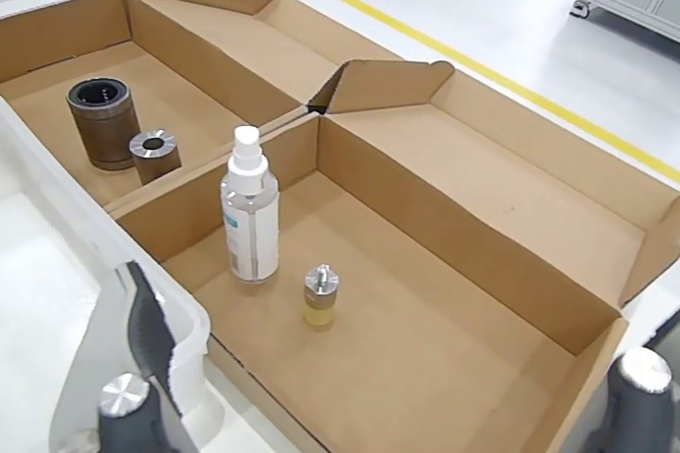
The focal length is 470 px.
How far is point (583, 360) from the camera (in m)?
0.36
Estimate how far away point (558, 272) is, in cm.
36.8
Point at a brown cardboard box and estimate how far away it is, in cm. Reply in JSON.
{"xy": [489, 245], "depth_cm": 39.8}
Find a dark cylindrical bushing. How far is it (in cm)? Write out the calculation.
Pixel: (100, 104)
Edges: (93, 78), (123, 169)
Size in the image = √((123 - 93)² + (169 - 78)²) = 96 px
Actual size ≈ 8.5 cm
Distance = focal length × actual size / size in the image = 470 × 8.5 / 96 = 41.6 cm
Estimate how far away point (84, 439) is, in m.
0.08
